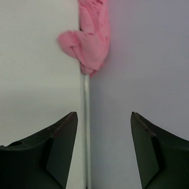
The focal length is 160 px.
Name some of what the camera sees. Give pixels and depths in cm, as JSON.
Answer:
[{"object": "pink shirt", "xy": [91, 43], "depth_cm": 35.8}, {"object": "desk-edge strip", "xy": [86, 125], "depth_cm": 43.7}]

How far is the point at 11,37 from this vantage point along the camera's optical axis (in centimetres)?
31.2

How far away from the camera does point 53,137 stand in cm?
8.7

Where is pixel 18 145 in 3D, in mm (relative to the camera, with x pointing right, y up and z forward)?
(-35, -23, 73)

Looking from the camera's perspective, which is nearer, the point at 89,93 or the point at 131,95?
the point at 131,95

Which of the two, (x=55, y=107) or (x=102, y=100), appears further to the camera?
(x=102, y=100)

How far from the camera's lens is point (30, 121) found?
33.5 cm

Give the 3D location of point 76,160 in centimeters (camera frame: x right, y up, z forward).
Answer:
(-4.5, -17.0, 40.3)

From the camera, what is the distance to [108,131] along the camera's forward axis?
0.431m

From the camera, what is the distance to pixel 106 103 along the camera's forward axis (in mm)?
434

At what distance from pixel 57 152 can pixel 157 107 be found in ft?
0.881

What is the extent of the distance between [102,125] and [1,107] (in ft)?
0.839

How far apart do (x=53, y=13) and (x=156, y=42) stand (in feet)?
0.793

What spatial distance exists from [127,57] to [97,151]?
11.08 inches

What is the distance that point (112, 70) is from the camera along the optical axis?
1.351 ft

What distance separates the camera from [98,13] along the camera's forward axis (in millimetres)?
400

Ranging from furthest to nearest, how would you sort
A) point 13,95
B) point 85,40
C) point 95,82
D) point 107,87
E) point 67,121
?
1. point 95,82
2. point 107,87
3. point 85,40
4. point 13,95
5. point 67,121

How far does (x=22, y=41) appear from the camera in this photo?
0.324 meters
